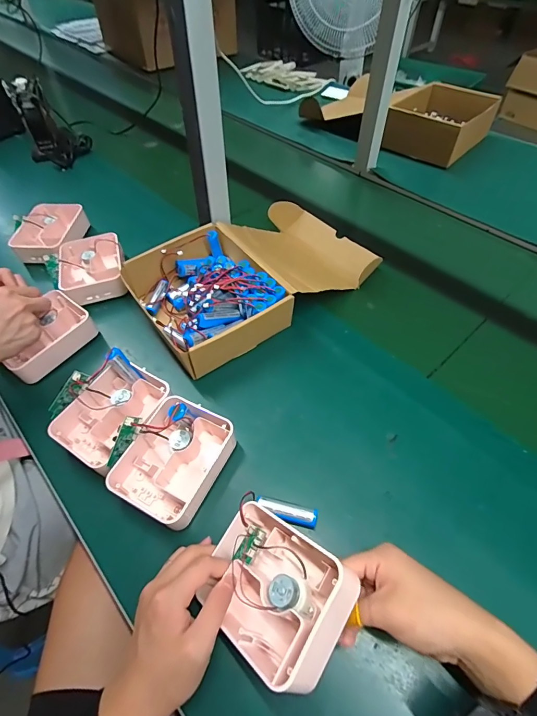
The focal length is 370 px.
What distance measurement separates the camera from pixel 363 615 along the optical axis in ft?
1.02

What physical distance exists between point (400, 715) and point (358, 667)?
45 mm

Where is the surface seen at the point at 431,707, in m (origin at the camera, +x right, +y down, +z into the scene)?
(0.141, 0.302, 0.324)

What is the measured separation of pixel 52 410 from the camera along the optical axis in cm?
46.3

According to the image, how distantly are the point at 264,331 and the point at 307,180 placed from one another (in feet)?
2.75

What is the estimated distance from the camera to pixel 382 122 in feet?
2.61

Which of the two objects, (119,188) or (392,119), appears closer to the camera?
(392,119)

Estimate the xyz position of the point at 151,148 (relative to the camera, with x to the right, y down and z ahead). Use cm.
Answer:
(-30.7, -55.1, 98.6)

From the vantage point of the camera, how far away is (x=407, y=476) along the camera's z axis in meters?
0.44

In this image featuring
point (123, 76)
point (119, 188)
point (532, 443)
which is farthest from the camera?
point (123, 76)

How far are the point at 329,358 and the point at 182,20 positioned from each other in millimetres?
444

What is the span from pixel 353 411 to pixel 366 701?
0.923ft

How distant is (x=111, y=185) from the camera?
943 millimetres

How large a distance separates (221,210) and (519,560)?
616 millimetres

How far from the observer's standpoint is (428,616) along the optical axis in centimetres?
29.9

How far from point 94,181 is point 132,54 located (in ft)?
2.67

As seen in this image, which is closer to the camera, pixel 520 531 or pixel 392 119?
pixel 520 531

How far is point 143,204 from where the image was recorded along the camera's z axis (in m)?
0.98

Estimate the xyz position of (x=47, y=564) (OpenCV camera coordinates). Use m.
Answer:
(-0.360, 0.337, 0.612)

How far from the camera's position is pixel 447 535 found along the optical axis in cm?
39.6

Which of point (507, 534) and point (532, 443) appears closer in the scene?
point (507, 534)

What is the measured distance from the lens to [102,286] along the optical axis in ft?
2.00

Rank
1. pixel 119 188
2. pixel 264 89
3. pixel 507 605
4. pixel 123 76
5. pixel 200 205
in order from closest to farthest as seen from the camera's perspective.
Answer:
pixel 507 605
pixel 200 205
pixel 119 188
pixel 264 89
pixel 123 76
